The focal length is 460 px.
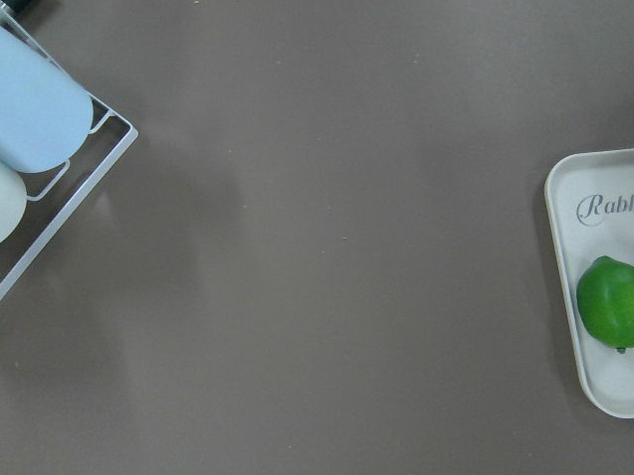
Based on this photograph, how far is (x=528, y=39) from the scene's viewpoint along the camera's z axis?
17.11 inches

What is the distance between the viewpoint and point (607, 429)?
372 mm

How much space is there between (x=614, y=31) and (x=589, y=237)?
0.673ft

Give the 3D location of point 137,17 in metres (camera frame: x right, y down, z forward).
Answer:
(-0.167, -0.205, 0.432)

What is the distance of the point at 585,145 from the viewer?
41.7 centimetres

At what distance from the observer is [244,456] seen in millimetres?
364

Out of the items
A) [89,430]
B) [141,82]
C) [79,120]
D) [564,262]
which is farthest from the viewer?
[141,82]

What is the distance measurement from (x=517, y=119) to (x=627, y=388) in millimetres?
246

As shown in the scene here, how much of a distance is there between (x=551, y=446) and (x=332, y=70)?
37.0cm

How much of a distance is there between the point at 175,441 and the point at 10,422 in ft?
0.436

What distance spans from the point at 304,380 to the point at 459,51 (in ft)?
1.076

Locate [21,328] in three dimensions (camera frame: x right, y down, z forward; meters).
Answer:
(-0.243, 0.075, 0.379)

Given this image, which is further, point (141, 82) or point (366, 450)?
point (141, 82)

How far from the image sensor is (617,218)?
1.323ft

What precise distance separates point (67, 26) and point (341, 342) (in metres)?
0.382

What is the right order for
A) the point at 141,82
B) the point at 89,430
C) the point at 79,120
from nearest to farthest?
the point at 79,120 < the point at 89,430 < the point at 141,82

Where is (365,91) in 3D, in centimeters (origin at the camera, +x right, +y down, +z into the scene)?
(4.4, -13.3, 42.2)

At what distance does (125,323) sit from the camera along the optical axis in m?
0.382

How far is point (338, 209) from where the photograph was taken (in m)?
0.402

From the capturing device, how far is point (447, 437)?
1.211ft

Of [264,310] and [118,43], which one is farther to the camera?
[118,43]

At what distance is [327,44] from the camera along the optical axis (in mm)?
430
